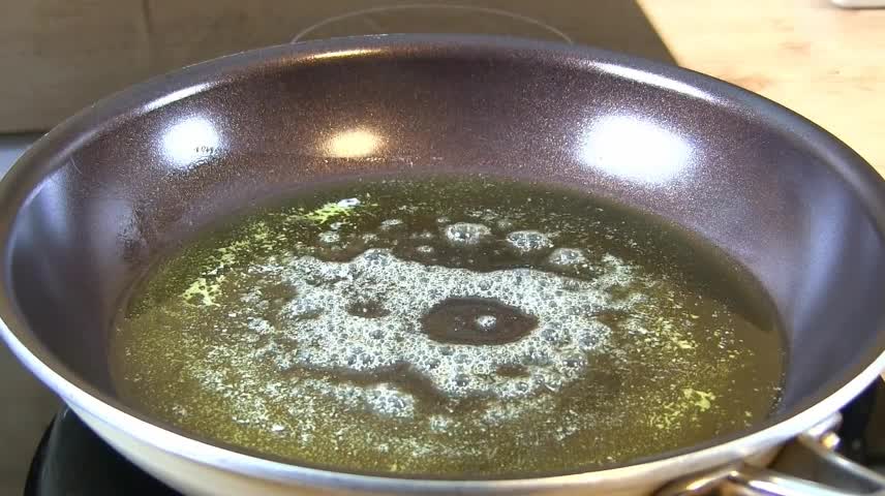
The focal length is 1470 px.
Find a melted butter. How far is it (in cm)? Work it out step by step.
Location: (447, 332)
Edge pixels: (121, 327), (777, 337)
Apparent span = √((777 - 121)² + (337 - 327)²) = 656 px
Actual span ≈ 20.0 cm
Depth = focal length · actual span / apparent span = 1470 · 20.0 / 656 = 44.8 cm
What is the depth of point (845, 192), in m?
0.450
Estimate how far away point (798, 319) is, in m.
0.454
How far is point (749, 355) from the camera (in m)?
0.444
